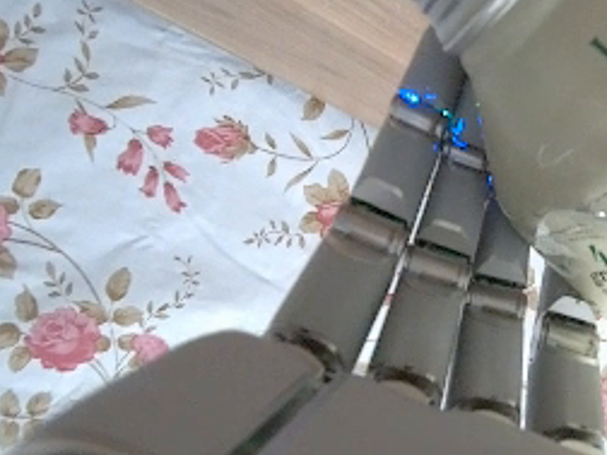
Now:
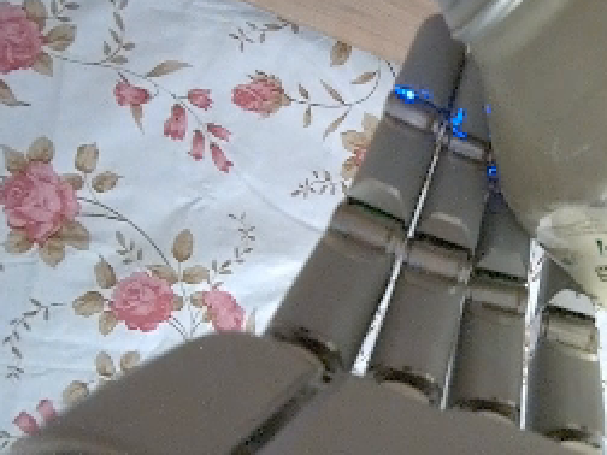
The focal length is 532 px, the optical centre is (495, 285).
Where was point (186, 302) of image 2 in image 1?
[113, 344]
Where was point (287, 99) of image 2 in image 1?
[253, 147]
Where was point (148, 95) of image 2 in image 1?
[105, 126]
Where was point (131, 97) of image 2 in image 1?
[86, 126]
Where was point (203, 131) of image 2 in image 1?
[159, 168]
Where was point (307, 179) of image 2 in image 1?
[263, 228]
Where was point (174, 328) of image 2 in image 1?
[95, 371]
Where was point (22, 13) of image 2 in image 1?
out of view
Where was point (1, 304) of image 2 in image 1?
out of view
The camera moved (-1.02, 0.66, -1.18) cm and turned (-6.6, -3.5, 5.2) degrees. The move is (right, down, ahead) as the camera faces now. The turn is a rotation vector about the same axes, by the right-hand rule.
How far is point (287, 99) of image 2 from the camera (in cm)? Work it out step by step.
In image 1: (253, 147)
Lens distortion: small, but non-square pixels can throw off triangulation
Depth by eye ~ 47.7 cm
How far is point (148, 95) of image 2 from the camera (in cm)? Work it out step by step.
In image 1: (105, 126)
Lens distortion: small, but non-square pixels can throw off triangulation
Depth by eye ~ 44.7 cm
